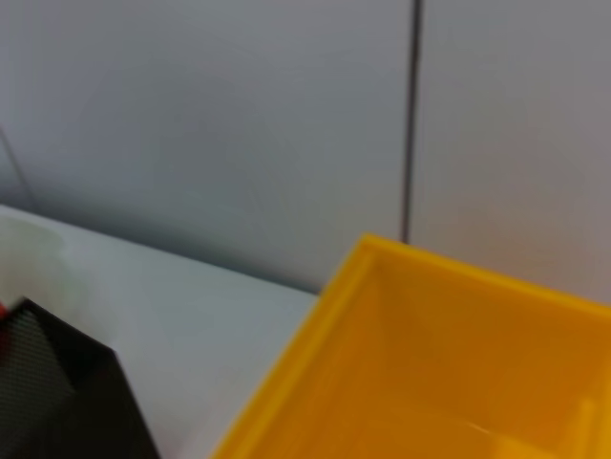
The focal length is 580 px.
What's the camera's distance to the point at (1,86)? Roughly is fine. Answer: 50 centimeters
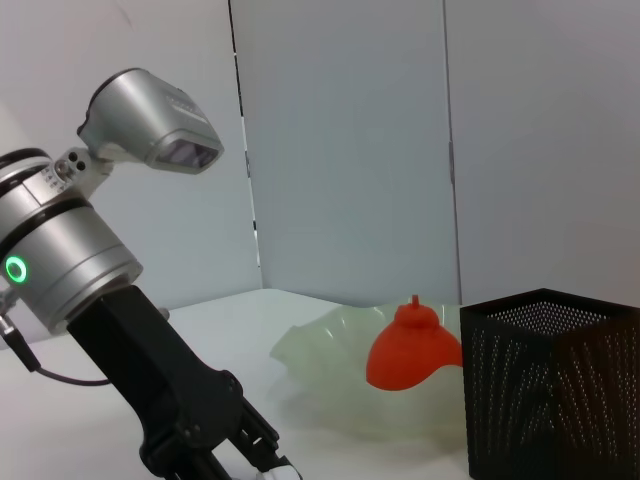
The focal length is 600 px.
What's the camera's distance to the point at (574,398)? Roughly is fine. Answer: 32 centimeters
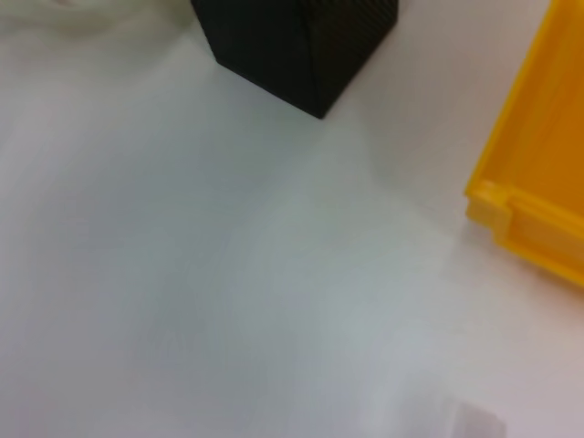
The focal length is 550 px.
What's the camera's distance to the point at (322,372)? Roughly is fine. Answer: 23 centimeters
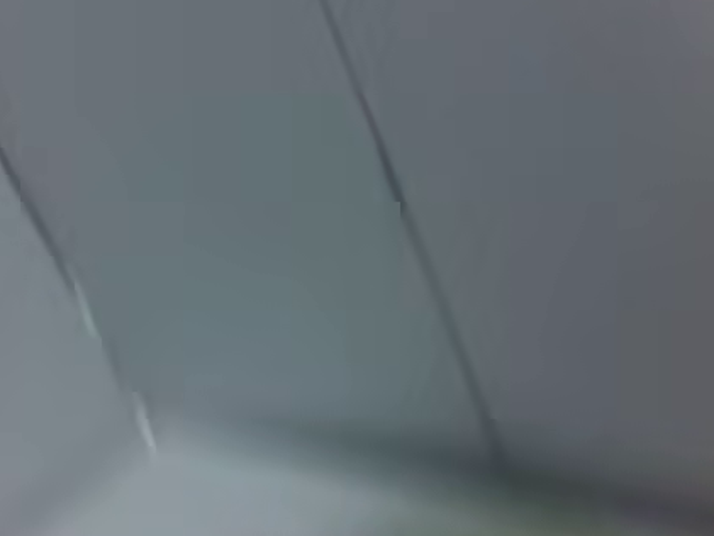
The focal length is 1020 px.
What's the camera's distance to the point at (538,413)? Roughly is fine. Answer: 63 centimeters
